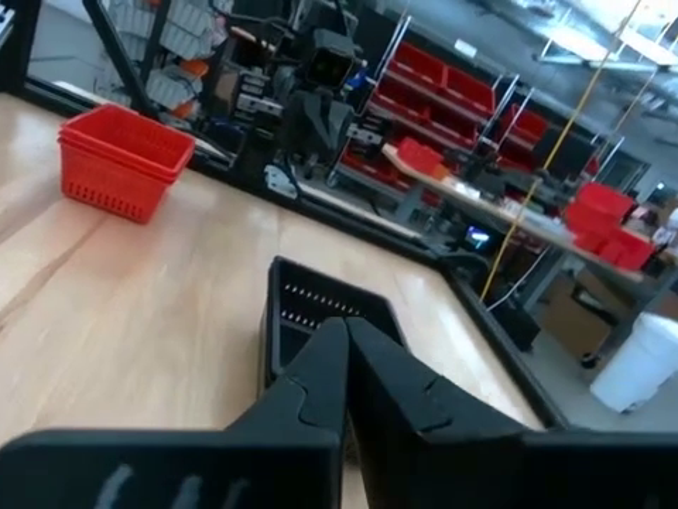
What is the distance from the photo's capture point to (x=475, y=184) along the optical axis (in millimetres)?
3045

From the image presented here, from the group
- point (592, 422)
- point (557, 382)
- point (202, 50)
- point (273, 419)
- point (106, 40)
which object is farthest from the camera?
point (557, 382)

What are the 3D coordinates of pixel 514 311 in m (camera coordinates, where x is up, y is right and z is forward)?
(-0.369, 1.121, 3.046)

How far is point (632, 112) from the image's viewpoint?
454.5cm

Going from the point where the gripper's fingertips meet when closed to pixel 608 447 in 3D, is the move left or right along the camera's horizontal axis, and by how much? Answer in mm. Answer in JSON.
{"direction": "right", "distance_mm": 20}

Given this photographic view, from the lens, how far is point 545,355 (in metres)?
3.172

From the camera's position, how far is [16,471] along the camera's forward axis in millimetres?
33

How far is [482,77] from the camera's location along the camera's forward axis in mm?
4488

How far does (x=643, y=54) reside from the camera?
4.297 metres

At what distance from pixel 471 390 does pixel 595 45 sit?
4.910 metres

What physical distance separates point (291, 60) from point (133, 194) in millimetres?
244

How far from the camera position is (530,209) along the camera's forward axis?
9.897 feet

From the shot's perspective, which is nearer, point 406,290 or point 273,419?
point 273,419

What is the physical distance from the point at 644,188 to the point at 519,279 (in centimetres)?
211.1

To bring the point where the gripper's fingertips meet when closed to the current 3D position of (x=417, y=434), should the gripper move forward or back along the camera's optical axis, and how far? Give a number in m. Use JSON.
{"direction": "back", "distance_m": 0.050}

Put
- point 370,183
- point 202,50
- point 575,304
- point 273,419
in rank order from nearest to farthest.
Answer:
1. point 273,419
2. point 202,50
3. point 575,304
4. point 370,183

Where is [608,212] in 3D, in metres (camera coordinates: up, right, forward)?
(0.233, 1.500, 2.696)

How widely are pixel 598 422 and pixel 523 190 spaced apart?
1.644 m

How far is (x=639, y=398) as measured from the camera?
2.900m

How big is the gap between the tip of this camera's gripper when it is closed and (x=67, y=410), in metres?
0.209

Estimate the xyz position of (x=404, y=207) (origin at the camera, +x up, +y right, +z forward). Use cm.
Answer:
(28.7, 39.0, 283.3)

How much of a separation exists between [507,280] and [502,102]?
5.939ft

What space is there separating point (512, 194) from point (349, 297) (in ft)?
10.999

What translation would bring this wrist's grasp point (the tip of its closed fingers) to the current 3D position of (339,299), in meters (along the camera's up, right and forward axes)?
(-0.020, -0.001, 0.293)

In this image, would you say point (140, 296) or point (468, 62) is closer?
point (140, 296)

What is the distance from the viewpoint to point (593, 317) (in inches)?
134.32

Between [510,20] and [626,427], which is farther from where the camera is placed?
[510,20]
